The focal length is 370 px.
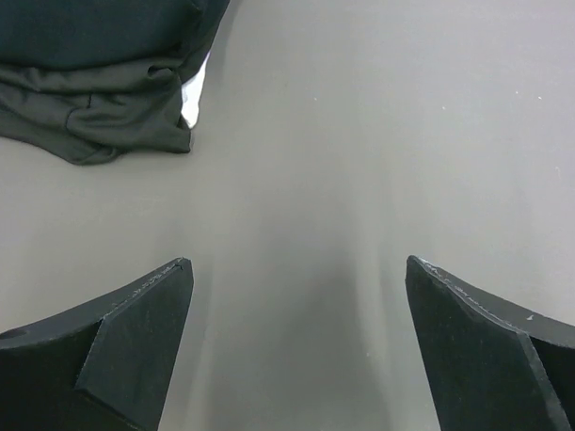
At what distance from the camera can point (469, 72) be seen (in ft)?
0.82

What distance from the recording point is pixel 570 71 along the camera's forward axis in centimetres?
24.7

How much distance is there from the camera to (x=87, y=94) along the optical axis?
21.7 cm

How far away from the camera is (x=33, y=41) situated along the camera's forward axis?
212 millimetres

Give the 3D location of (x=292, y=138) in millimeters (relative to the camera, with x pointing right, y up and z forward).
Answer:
(3, 48, 232)

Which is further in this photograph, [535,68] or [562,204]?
[535,68]

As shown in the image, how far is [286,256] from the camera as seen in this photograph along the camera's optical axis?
0.20m

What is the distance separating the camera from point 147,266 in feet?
0.65

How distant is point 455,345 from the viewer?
0.10 meters

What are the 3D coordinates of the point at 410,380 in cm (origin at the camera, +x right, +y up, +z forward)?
(5.7, -7.7, 16.8)

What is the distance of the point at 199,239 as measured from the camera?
0.20 metres

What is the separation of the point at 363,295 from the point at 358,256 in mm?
21

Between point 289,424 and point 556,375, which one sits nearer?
point 556,375

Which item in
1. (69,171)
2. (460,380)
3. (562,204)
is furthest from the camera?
(69,171)

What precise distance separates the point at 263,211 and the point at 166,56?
4.02 inches

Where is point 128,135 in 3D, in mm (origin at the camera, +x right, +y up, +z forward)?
(-92, 46, 213)

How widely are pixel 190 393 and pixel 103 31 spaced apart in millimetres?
197

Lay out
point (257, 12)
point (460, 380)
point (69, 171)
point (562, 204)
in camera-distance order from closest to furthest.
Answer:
1. point (460, 380)
2. point (562, 204)
3. point (69, 171)
4. point (257, 12)

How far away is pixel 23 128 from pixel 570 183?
1.084 ft

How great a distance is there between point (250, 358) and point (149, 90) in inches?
6.25

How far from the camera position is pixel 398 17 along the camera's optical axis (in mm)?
278

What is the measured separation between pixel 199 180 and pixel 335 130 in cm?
9.0

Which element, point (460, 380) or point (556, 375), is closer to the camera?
point (556, 375)
